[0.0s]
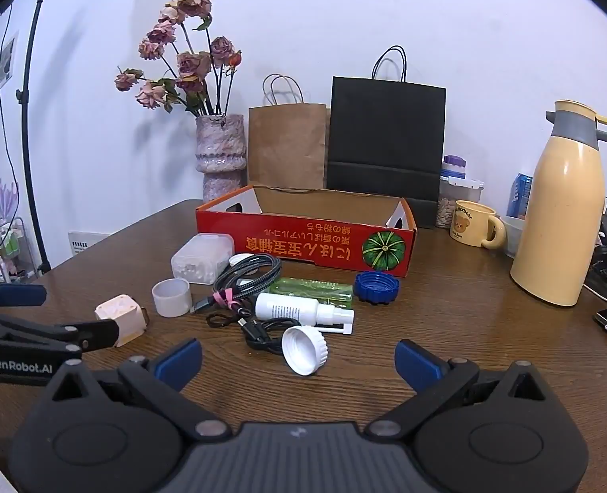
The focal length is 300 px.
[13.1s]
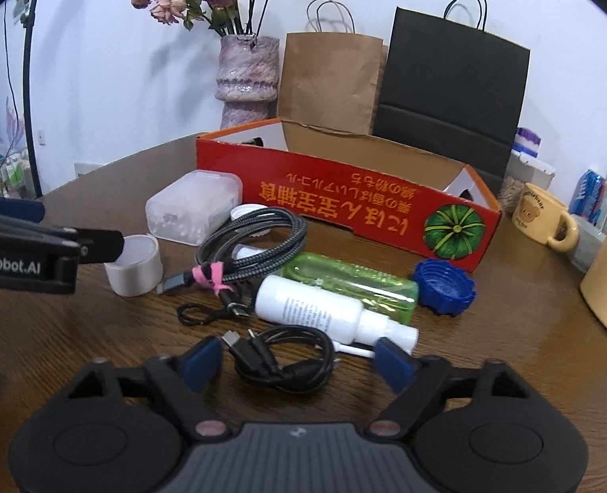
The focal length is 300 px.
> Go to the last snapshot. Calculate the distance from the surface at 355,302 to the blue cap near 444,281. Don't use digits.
ninety-eight millimetres
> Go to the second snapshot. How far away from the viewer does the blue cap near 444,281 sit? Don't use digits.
two hundred twenty-one millimetres
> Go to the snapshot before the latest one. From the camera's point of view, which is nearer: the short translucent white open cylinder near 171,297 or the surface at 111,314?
the surface at 111,314
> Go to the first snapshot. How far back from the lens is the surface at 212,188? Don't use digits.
seven hundred forty-three millimetres
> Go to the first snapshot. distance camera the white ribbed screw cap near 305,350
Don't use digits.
two hundred thirty-eight millimetres
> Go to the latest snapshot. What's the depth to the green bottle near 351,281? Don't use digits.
one hundred ninety millimetres
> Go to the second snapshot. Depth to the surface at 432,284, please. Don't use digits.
two hundred twelve millimetres
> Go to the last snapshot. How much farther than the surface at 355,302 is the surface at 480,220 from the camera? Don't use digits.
seventy millimetres
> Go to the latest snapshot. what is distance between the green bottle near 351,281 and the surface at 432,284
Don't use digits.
seventy-two millimetres
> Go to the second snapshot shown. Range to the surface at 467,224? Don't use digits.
two hundred forty-nine millimetres
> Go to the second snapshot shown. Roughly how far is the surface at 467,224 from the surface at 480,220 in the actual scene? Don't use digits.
fourteen millimetres
